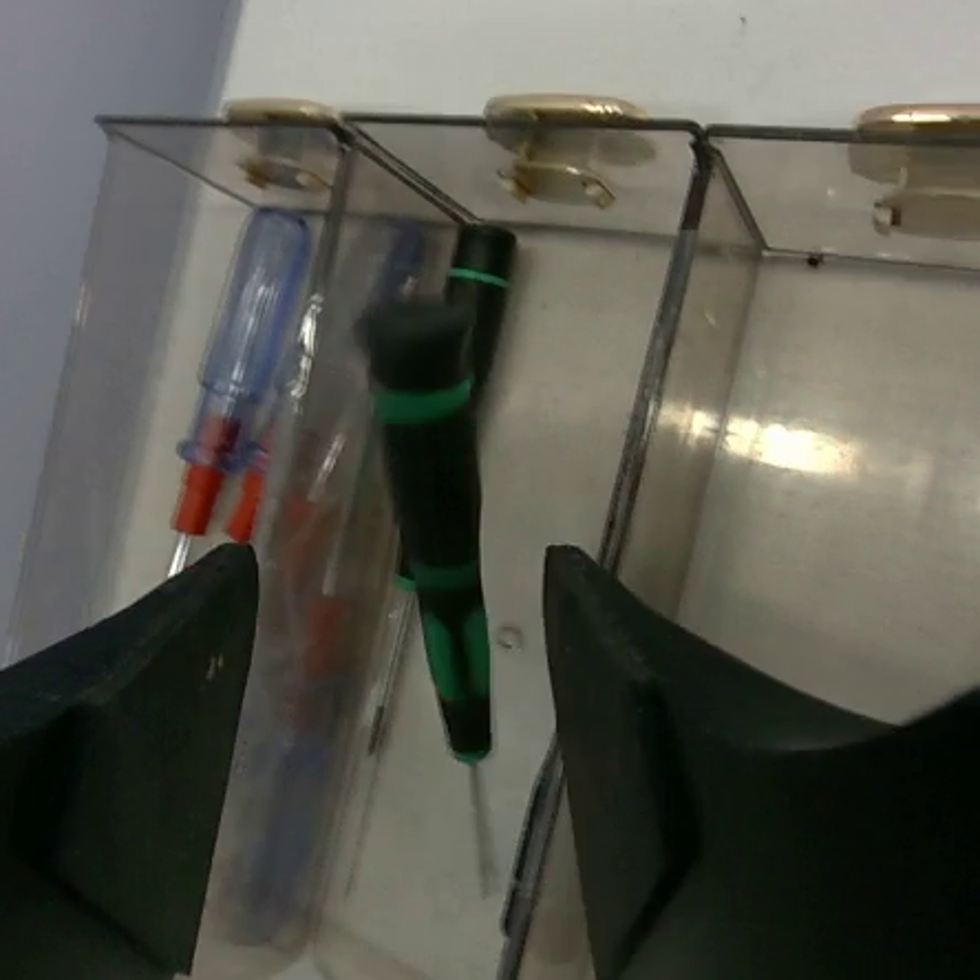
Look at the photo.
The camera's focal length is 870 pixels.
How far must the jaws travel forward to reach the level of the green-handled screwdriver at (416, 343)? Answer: 0.007 m
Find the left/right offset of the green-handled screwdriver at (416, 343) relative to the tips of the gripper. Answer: 0.004 m right
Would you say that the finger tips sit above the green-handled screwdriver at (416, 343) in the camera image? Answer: no
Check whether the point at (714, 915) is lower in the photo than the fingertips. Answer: yes
